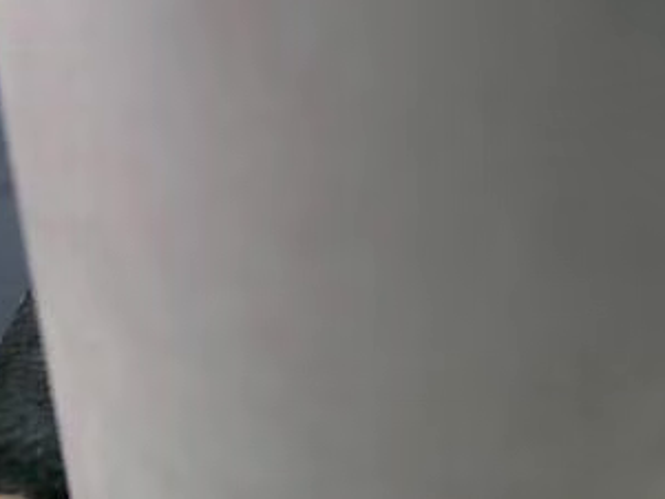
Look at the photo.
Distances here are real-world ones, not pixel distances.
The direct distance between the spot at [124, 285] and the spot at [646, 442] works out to 3.2 cm.
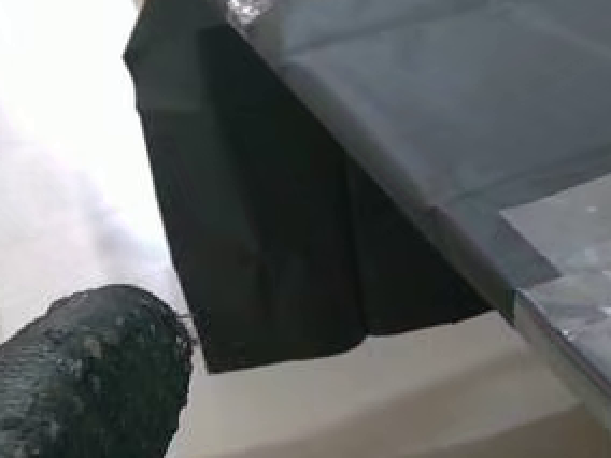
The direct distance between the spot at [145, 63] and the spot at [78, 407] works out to 79.7 cm.
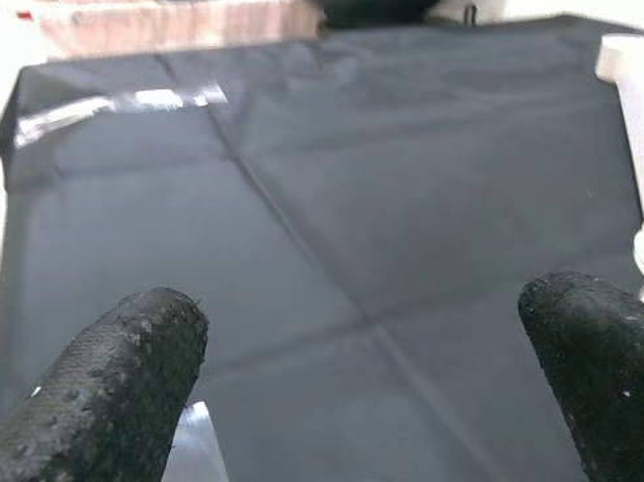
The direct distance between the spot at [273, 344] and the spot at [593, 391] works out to 16.0 cm.
